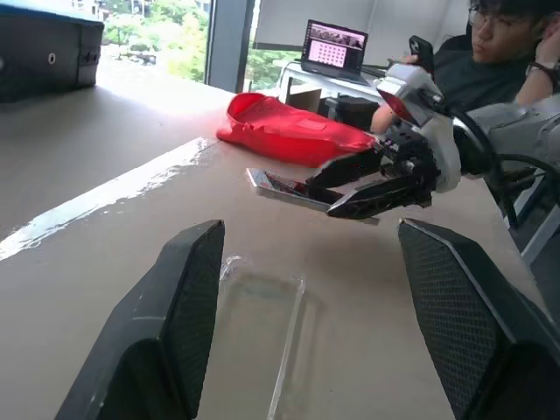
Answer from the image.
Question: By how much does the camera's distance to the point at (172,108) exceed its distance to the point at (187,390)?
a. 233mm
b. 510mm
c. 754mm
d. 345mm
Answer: b.

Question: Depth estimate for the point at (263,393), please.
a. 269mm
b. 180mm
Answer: b.

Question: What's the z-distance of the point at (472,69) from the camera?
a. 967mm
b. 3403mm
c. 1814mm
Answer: a.

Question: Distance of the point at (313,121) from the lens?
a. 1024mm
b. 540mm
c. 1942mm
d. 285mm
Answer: b.

